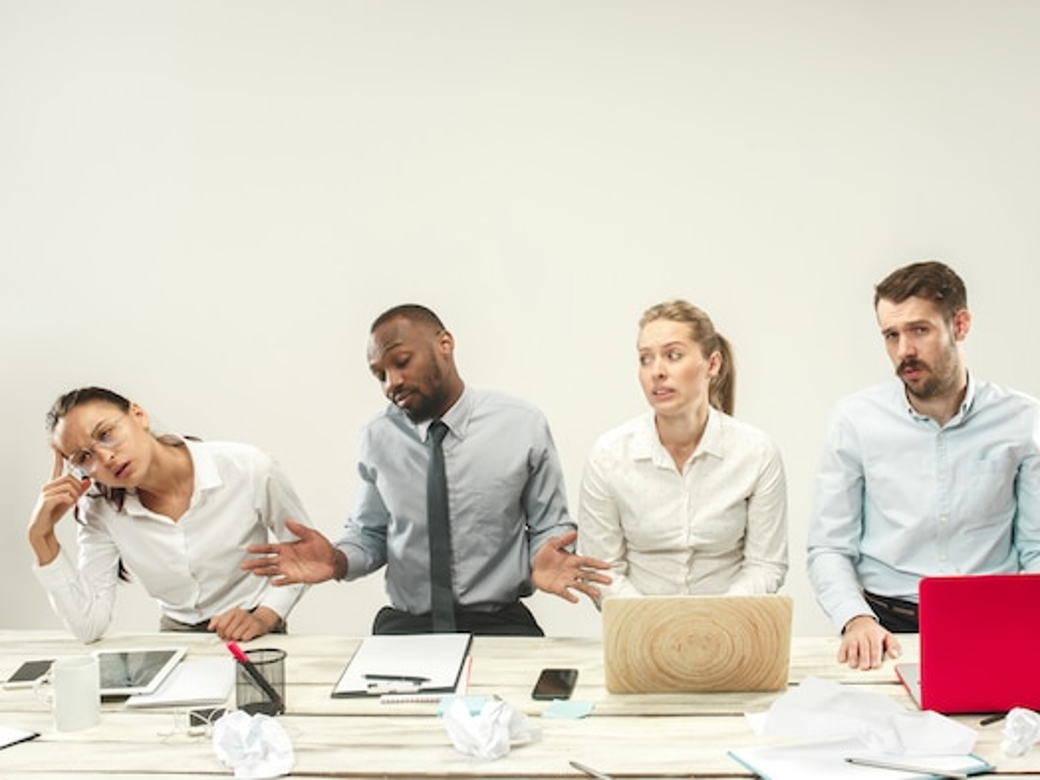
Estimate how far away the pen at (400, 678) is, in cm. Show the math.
Edge pixels: (363, 676), (429, 680)
Actual size across the line of sight ≈ 12.3 cm
Apparent size = √((429 − 363)² + (680 − 676)²) = 66 px
Focal length ≈ 1080 px
Depth = focal length × actual size ÷ apparent size = 1080 × 12.3 ÷ 66 = 201.3 cm
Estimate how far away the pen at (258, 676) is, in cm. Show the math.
Edge pixels: (226, 639), (283, 710)
Actual size across the line of sight ≈ 15.7 cm
Apparent size = √((283 − 226)² + (710 − 639)²) = 91 px
Depth = focal length × actual size ÷ apparent size = 1080 × 15.7 ÷ 91 = 186.3 cm
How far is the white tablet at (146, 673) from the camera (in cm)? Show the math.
Edge pixels: (96, 658), (185, 653)
Actual size across the line of sight ≈ 17.0 cm
Apparent size = √((185 − 96)² + (658 − 653)²) = 89 px
Depth = focal length × actual size ÷ apparent size = 1080 × 17.0 ÷ 89 = 206.3 cm
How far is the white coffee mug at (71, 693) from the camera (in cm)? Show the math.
Edge pixels: (74, 655), (74, 732)
Actual size across the line of sight ≈ 13.1 cm
Apparent size = 732 − 655 = 77 px
Depth = focal length × actual size ÷ apparent size = 1080 × 13.1 ÷ 77 = 183.7 cm
